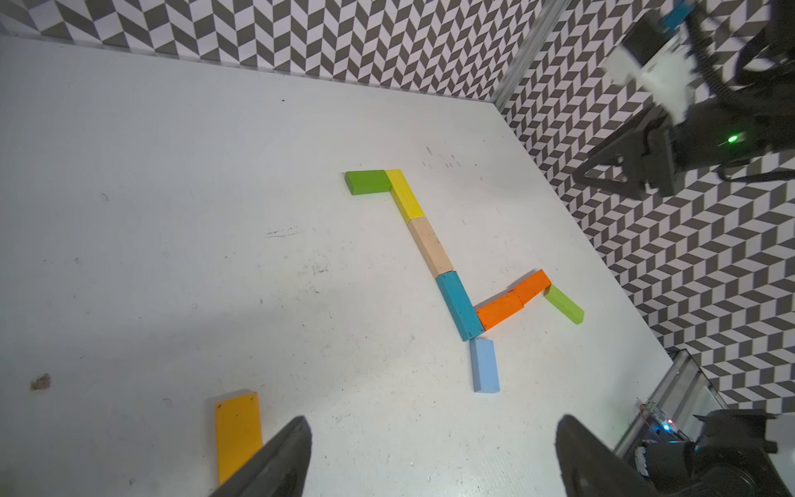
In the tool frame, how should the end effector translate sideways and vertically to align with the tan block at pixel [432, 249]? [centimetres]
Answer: 1.9 cm to the right, 7.6 cm down
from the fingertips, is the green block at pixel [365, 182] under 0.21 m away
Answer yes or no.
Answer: no
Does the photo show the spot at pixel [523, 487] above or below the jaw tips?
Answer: below
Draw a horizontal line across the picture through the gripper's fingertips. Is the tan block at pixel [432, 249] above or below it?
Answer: above
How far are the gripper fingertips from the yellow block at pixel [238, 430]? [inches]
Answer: approx. 8.2 in
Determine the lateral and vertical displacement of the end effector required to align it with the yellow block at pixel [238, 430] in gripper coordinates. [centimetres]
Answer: 14.6 cm to the left, 12.5 cm down
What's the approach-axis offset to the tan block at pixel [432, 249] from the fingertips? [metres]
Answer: approx. 0.305 m
